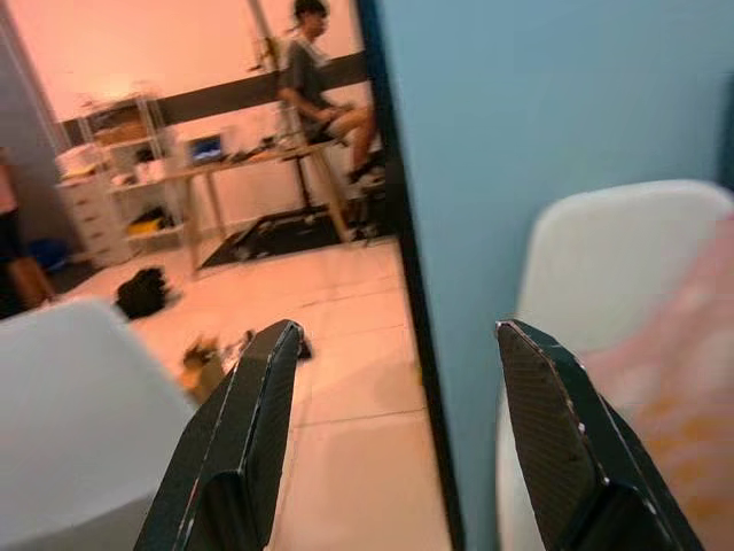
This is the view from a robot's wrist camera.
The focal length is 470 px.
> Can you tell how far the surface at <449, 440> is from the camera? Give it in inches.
32.1
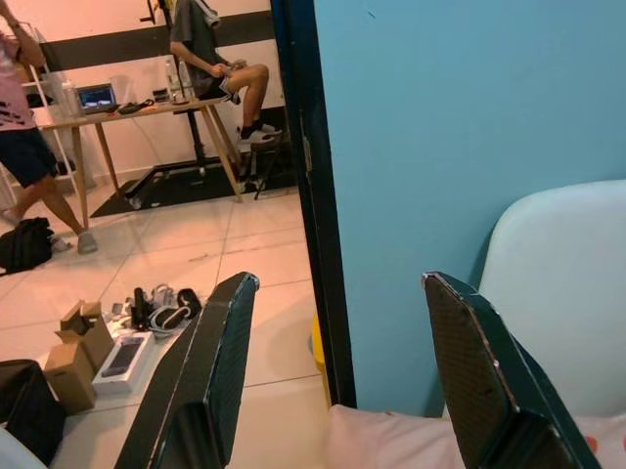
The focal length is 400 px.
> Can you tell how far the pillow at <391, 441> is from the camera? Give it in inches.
17.9
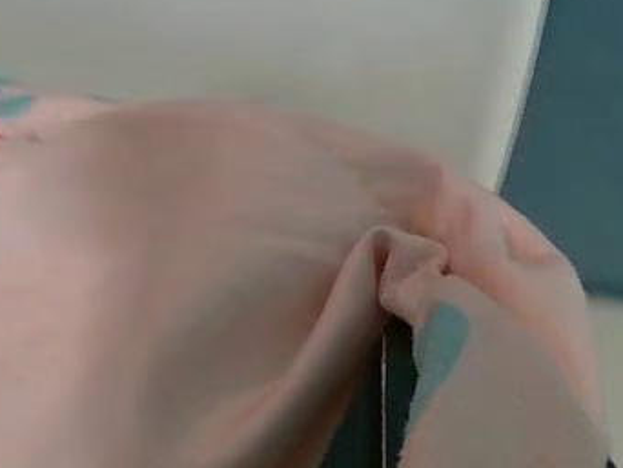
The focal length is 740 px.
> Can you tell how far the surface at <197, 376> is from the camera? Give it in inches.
4.1
